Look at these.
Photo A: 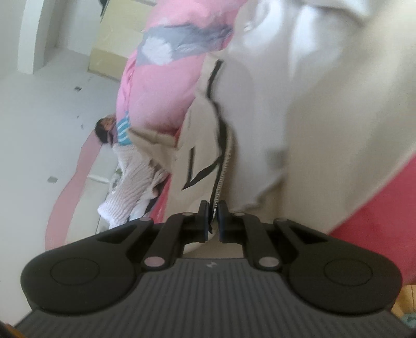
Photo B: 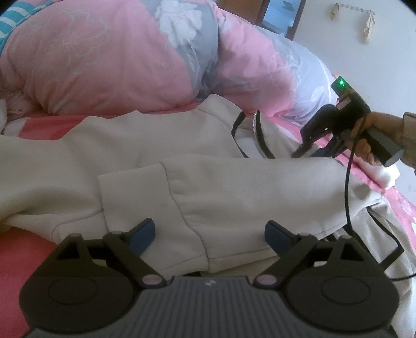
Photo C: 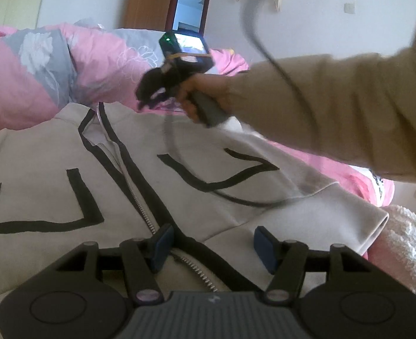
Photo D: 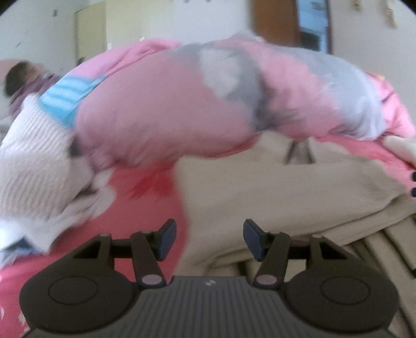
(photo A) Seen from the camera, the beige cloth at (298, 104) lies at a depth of 14 centimetres.
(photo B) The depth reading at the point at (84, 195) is 14 centimetres.
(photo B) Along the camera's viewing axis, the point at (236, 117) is 36 centimetres out.
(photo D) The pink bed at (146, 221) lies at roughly 27 centimetres from the camera.
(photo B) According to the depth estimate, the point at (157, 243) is 13 centimetres from the camera.
